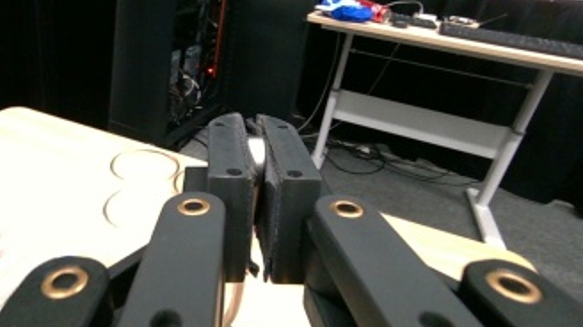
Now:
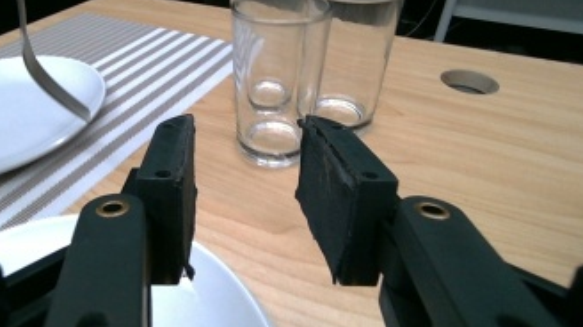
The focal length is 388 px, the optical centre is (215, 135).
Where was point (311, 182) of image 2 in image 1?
on the gripper
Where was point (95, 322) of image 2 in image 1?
on the gripper
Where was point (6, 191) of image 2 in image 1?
out of view
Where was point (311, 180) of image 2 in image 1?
on the gripper
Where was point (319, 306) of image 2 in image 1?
out of view
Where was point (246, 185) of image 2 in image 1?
out of view
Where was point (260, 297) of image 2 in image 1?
out of view
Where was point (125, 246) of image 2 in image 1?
on the gripper
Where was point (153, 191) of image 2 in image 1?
on the gripper
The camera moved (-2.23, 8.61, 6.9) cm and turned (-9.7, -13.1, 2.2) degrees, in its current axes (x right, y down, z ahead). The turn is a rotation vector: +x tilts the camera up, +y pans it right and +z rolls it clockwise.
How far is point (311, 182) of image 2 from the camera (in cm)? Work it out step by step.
Match in image 1: it moves with the camera, so can't triangulate
Depth by eye: about 9.5 cm
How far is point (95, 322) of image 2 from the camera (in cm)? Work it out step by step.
Match in image 1: it moves with the camera, so can't triangulate
Depth by eye: about 4.9 cm
